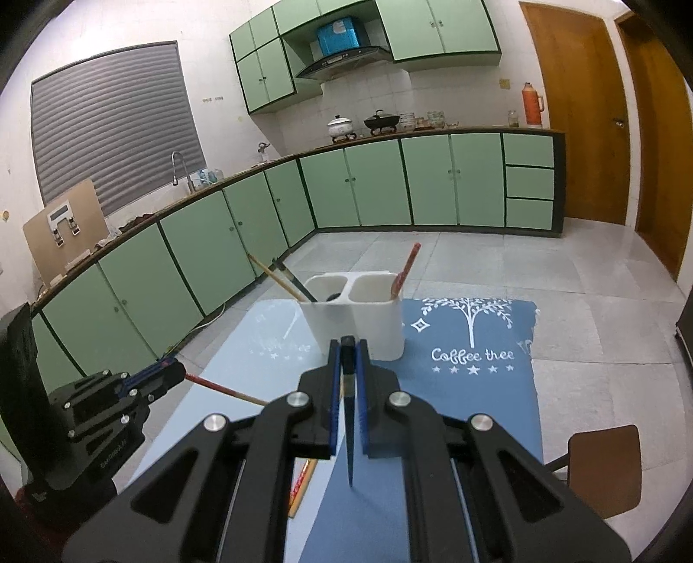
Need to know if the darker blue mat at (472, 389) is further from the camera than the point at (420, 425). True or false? true
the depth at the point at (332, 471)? roughly 26.6 cm
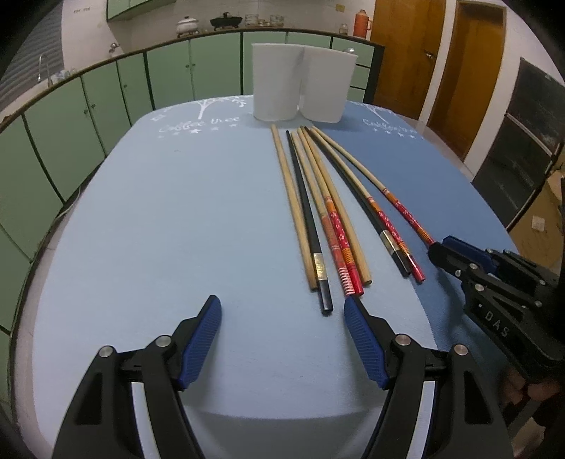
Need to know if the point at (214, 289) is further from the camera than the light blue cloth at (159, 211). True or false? false
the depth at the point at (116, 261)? roughly 13.3 cm
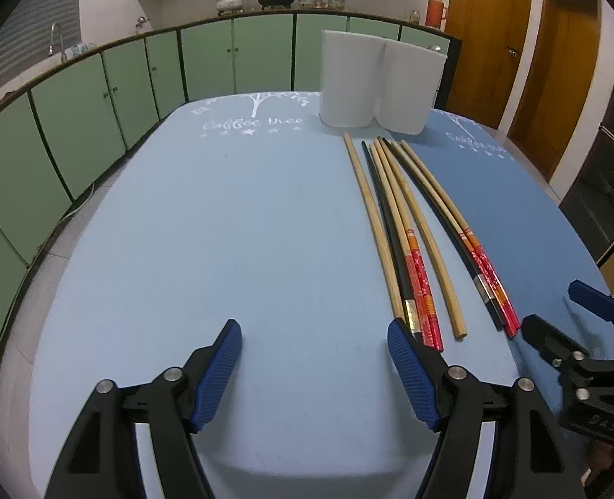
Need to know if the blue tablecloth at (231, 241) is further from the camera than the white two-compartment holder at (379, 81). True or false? false
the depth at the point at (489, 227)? roughly 18.7 cm
